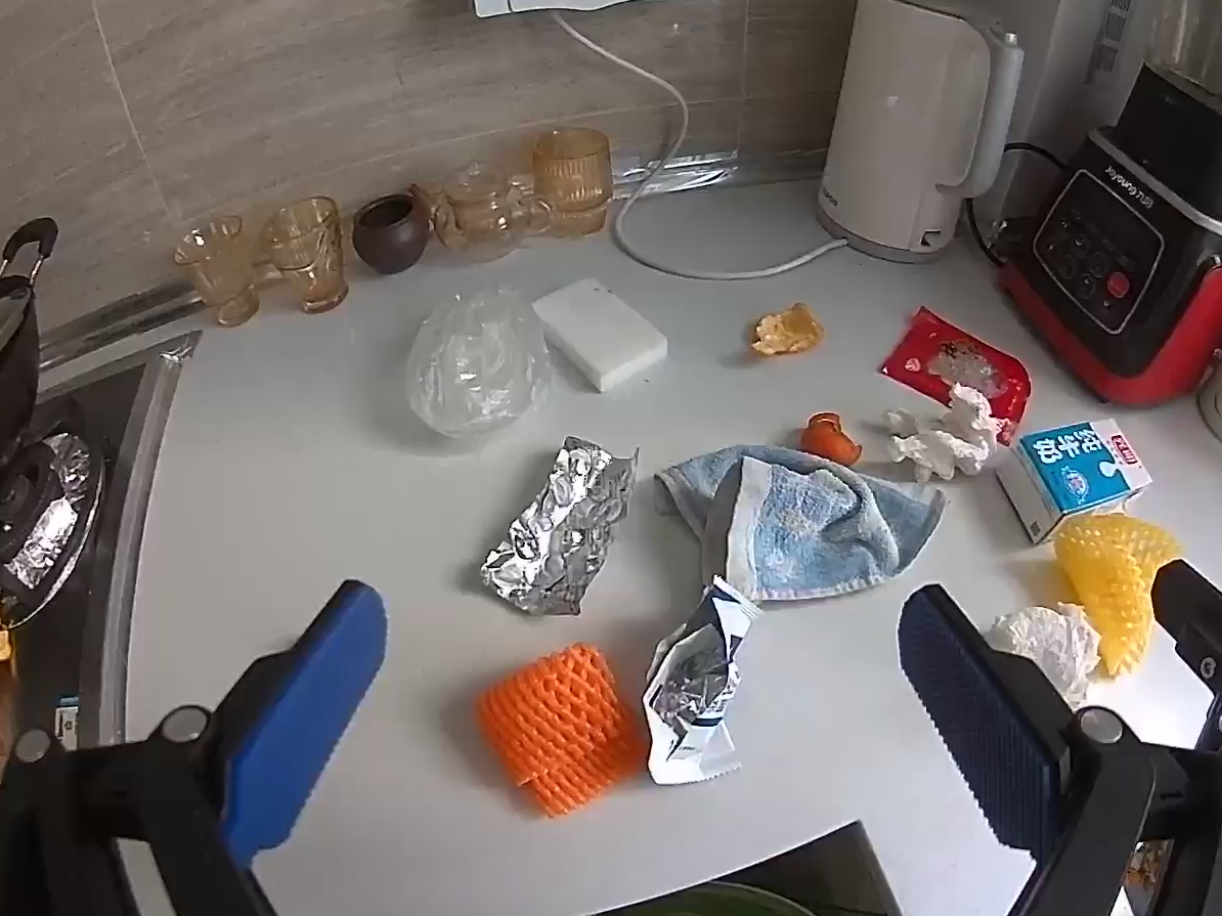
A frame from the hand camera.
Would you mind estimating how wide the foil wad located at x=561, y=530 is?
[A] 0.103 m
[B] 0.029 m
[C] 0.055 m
[C] 0.055 m
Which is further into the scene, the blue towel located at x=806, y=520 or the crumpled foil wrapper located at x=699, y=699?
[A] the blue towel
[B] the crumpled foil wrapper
[A] the blue towel
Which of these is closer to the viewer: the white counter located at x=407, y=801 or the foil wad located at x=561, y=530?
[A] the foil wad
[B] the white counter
[B] the white counter
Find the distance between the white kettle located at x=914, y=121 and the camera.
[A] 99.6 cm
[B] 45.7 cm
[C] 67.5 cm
[B] 45.7 cm
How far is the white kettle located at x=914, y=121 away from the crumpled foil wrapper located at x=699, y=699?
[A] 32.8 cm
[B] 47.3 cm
[B] 47.3 cm
